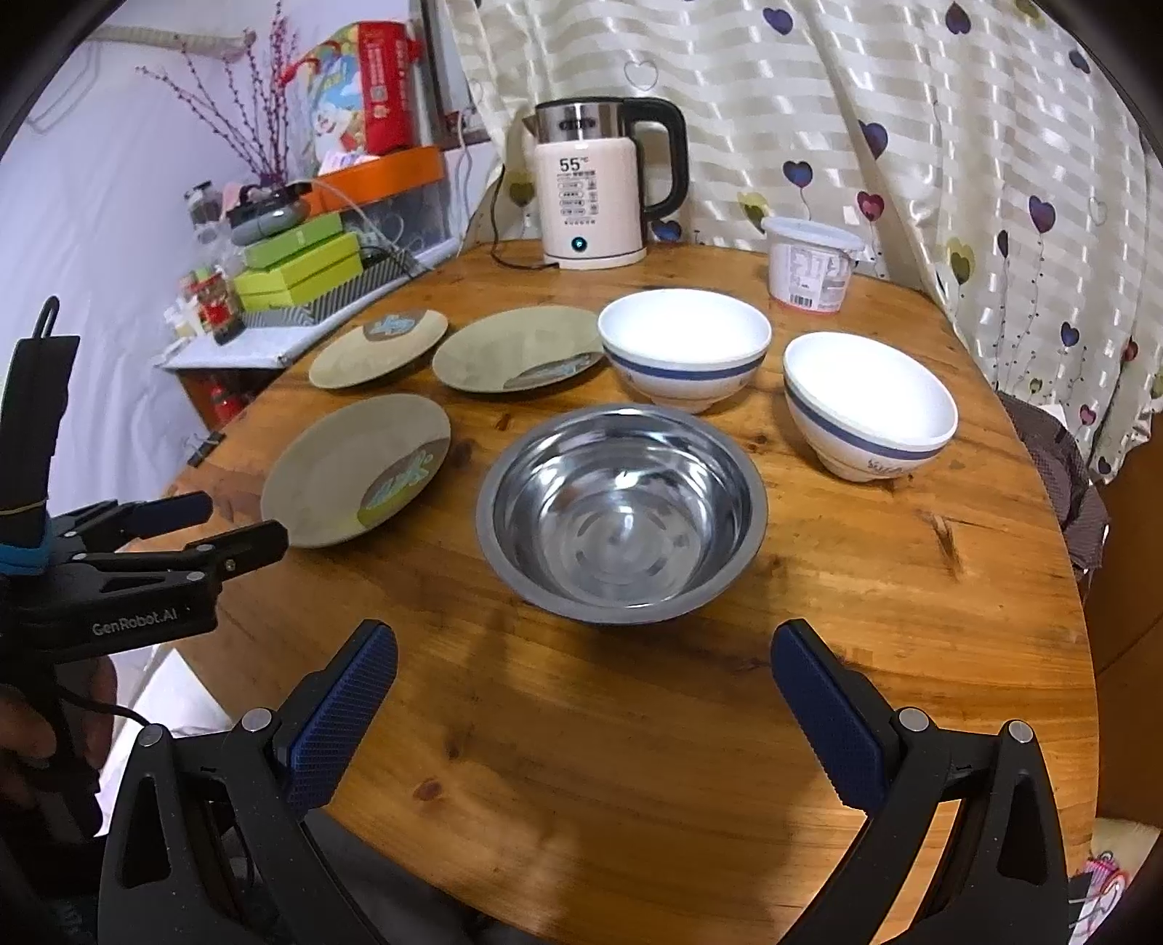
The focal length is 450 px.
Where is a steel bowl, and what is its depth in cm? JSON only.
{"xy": [619, 513], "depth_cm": 23.4}
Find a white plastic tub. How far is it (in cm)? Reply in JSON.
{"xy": [809, 257], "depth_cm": 36.0}
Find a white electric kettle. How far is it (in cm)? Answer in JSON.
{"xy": [587, 158], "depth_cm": 42.4}
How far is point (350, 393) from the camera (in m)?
0.37
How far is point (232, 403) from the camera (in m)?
0.86
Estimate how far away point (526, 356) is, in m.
0.35
